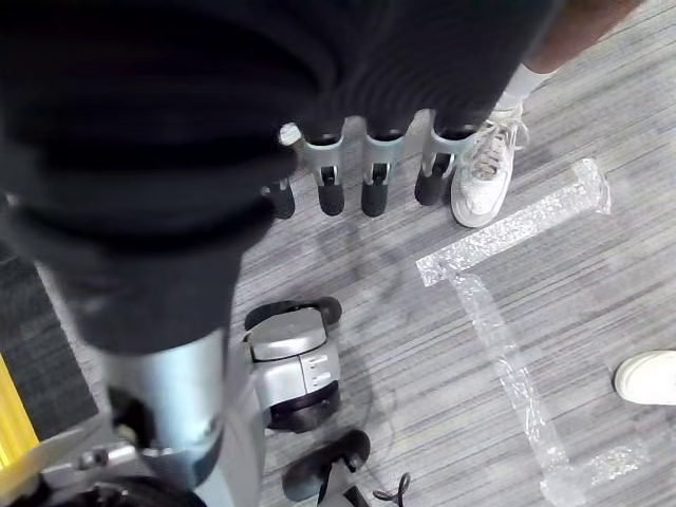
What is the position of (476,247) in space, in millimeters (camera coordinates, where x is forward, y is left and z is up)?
(622, -289, 40)

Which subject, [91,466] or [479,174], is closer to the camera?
[91,466]

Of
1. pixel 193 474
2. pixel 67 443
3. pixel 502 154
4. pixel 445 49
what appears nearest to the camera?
pixel 445 49

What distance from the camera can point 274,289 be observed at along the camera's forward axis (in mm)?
644

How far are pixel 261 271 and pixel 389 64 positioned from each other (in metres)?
0.591

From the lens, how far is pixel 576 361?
2.010 ft

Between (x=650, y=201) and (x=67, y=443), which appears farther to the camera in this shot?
(x=650, y=201)

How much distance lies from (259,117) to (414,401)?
664 mm

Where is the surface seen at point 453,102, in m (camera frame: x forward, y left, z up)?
(0.092, -0.036, 0.046)

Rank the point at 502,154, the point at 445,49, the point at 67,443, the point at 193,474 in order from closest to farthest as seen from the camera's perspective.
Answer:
the point at 445,49, the point at 193,474, the point at 67,443, the point at 502,154

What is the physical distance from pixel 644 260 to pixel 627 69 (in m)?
0.353

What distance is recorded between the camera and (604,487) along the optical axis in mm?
612

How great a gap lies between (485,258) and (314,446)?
1.575ft

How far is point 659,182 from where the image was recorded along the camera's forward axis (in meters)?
0.602

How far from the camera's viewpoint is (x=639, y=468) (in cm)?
61.0

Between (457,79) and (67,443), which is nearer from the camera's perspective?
(457,79)

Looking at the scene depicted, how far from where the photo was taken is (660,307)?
603 mm

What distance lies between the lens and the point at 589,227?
2.000ft

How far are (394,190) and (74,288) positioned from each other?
0.623 m

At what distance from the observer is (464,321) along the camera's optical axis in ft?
2.044

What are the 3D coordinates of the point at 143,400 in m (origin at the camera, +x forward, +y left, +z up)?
(0.081, 0.043, -0.032)

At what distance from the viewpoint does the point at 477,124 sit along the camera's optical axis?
120 mm
